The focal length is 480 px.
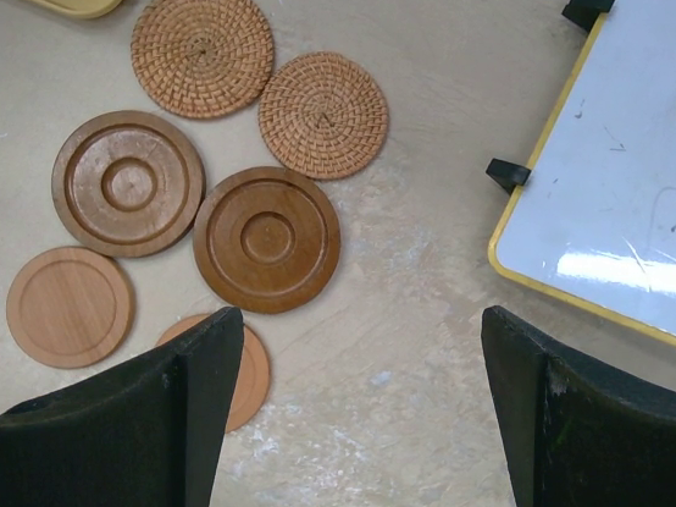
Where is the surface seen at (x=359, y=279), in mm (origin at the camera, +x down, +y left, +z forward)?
(20, -17, 368)

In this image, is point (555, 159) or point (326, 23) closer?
point (555, 159)

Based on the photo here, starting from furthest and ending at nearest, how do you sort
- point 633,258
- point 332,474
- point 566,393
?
1. point 332,474
2. point 633,258
3. point 566,393

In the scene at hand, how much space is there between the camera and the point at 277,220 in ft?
1.197

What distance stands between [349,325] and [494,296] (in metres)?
0.116

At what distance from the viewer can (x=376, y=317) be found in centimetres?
36.6

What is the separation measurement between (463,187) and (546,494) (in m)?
0.302

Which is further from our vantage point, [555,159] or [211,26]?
[211,26]

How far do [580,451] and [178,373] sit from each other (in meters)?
0.079

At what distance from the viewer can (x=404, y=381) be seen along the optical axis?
1.192 feet

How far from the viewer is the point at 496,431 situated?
361 millimetres

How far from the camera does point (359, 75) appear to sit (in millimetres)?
374

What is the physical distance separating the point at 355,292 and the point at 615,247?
0.184 meters

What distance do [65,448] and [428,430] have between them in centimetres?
33.4

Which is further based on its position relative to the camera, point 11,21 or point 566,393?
point 11,21

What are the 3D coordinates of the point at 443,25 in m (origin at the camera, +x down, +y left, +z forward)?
(-0.183, -0.085, 0.382)

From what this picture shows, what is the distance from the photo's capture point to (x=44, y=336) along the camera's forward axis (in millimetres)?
359

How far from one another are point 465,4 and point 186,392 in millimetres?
387

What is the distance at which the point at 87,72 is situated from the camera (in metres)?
0.378

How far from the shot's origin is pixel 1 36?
37.9 centimetres

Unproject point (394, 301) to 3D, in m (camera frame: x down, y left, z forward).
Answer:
(0.037, -0.044, 0.367)

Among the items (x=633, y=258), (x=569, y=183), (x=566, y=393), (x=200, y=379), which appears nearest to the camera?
(x=566, y=393)

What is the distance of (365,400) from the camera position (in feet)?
1.189
